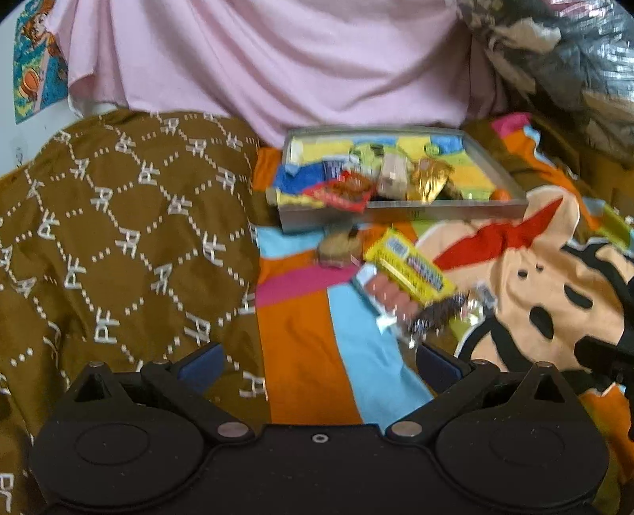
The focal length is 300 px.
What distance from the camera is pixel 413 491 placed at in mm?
41

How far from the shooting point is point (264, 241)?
1.191 feet

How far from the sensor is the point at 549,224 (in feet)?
1.077

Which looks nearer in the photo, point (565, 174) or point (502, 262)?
point (502, 262)

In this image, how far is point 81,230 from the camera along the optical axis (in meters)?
0.241

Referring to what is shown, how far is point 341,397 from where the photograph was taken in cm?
23.0

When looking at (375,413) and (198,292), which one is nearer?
(375,413)

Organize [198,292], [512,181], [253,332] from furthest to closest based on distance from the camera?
1. [512,181]
2. [253,332]
3. [198,292]

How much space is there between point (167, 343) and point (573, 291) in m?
0.424

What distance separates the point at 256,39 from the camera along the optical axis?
1.373ft

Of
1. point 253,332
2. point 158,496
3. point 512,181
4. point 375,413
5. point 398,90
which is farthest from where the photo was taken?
point 398,90

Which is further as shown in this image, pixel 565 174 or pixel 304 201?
pixel 565 174

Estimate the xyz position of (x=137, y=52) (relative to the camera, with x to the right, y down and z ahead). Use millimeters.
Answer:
(-328, -396, 341)

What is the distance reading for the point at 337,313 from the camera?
0.291 m

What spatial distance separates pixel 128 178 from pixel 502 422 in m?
0.399

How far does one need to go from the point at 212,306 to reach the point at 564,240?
43.1cm

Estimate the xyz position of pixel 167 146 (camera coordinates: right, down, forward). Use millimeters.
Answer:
(-203, -169, 332)

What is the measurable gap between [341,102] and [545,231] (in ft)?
1.366

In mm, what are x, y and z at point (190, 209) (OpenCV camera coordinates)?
(-145, -71, 304)

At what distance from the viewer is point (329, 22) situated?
1.384ft

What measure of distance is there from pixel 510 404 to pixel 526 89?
65.2 centimetres

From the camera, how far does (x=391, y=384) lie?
0.238 metres

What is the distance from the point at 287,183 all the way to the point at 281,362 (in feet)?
0.838
